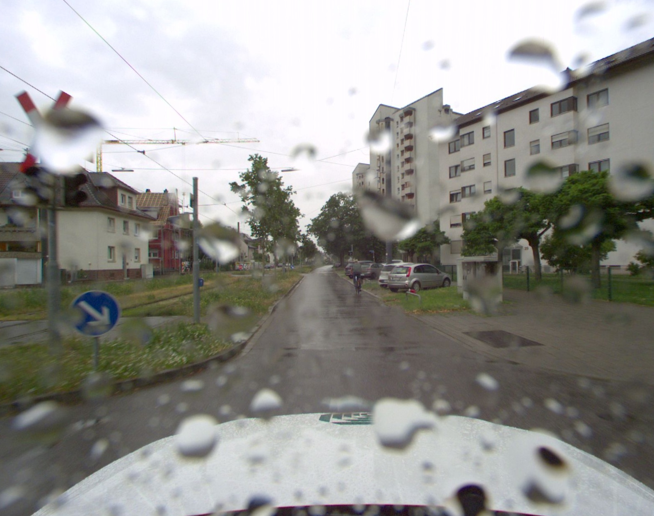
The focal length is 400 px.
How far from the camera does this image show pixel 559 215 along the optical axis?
16.8 meters

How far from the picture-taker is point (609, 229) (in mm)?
14961

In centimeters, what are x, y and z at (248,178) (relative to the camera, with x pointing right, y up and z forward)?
(-364, 370, 1923)

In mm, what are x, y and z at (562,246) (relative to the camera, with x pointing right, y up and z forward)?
(12543, 599, 20658)

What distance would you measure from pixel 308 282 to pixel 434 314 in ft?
63.7

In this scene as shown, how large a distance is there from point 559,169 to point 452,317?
99.3 ft

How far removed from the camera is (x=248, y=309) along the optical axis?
1239cm

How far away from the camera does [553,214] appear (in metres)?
16.0

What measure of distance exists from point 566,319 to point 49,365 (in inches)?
404

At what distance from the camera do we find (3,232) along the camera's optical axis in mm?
35431

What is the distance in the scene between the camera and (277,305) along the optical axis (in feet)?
43.9

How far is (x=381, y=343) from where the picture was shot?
7.58 metres

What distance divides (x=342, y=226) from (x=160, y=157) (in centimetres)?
7287

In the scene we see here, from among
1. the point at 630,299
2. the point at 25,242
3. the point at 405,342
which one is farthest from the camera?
the point at 25,242

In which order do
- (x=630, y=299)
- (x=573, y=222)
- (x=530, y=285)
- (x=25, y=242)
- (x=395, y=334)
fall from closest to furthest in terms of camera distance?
(x=395, y=334)
(x=630, y=299)
(x=573, y=222)
(x=530, y=285)
(x=25, y=242)

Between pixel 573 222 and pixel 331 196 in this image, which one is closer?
pixel 573 222

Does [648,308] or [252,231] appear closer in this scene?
[648,308]

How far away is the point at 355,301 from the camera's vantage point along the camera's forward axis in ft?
67.0

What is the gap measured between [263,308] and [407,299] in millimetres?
5158

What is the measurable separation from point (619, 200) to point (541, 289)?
452cm

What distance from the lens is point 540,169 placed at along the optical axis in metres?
34.2

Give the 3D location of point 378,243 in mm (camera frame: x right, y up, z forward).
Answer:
(9995, 2575, 74588)
